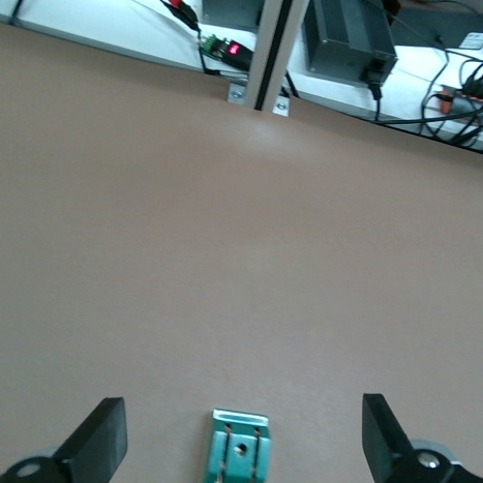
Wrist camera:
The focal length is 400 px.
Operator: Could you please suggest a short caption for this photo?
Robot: Gripper over a teal object on a beige surface
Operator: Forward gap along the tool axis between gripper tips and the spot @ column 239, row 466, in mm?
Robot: 100
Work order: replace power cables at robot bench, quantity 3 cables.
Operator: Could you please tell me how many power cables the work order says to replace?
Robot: The work order says to replace 3 cables.
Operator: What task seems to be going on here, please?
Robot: Possibly picking up a teal object.
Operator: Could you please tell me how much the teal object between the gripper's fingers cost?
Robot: The photo can't show its price.
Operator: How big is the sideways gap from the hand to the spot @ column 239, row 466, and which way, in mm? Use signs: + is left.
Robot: +12
